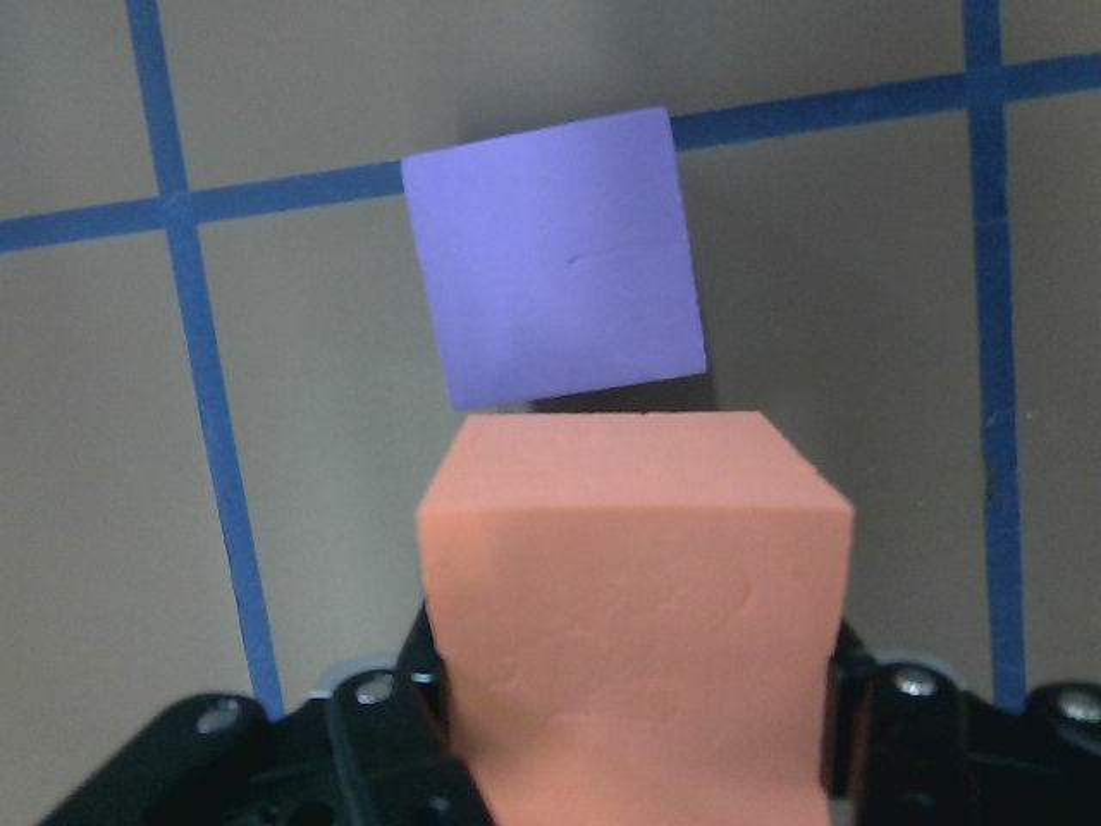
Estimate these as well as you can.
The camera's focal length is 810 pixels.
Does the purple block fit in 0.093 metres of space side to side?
Yes.
